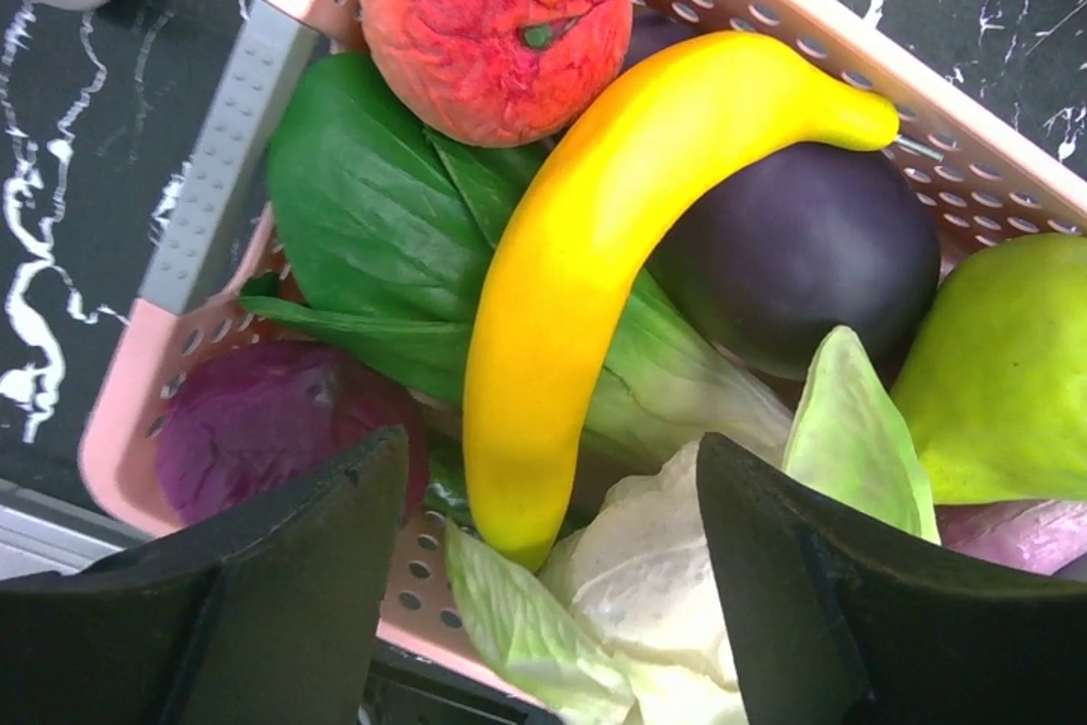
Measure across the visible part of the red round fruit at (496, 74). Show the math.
Actual span ≈ 5.4 cm
Edges: (381, 74), (618, 74)
Span in the image = 618 - 381 = 237 px
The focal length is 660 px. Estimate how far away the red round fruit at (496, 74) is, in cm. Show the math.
Distance = focal length * actual span / span in the image = 660 * 5.4 / 237 = 15.0 cm
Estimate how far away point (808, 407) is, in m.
0.161
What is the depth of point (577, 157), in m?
0.144
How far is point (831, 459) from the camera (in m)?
0.157
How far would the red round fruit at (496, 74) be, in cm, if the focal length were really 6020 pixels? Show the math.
Distance = focal length * actual span / span in the image = 6020 * 5.4 / 237 = 137.2 cm
